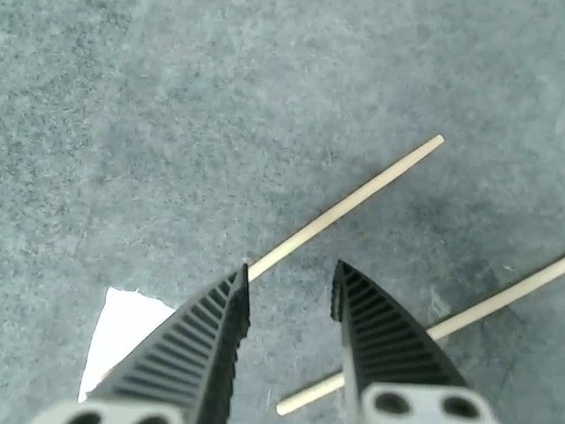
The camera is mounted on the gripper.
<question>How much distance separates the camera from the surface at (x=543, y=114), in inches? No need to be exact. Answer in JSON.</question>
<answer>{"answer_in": 7}</answer>
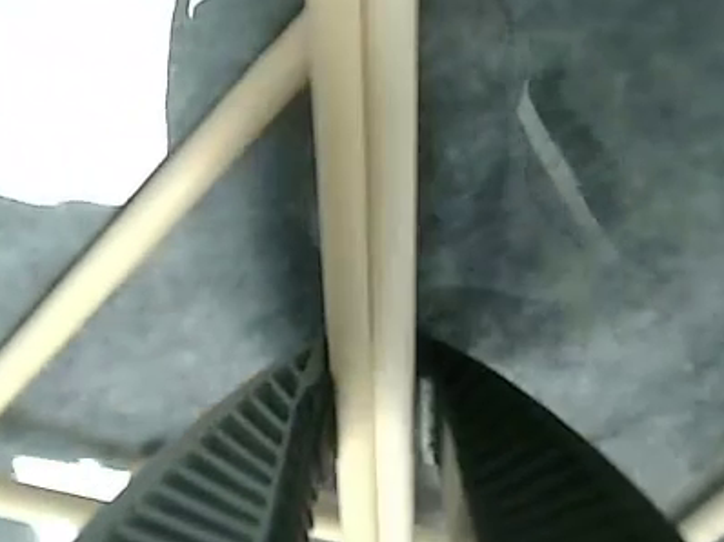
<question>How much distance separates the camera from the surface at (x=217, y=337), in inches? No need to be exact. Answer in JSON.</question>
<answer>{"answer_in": 5}</answer>
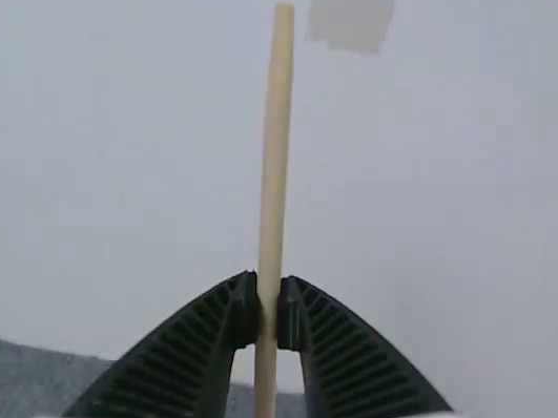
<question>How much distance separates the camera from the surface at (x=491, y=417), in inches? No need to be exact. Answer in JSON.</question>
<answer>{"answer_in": 18}</answer>
